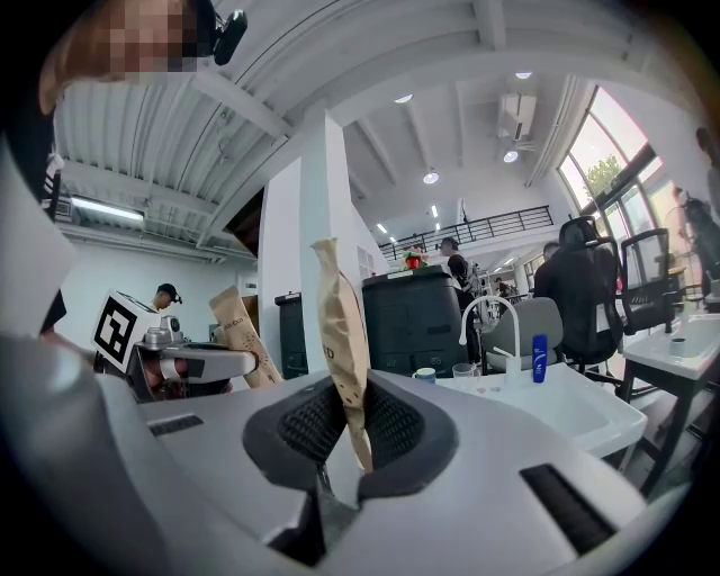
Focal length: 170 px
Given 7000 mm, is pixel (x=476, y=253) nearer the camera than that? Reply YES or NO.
YES
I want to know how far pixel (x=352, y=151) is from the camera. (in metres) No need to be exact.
4.50 m
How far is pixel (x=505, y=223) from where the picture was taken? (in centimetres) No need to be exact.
462 cm
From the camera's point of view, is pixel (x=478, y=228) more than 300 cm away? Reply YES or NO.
YES
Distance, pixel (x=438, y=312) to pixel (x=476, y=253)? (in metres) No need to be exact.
5.74 m
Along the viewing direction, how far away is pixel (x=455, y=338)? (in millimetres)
756 mm
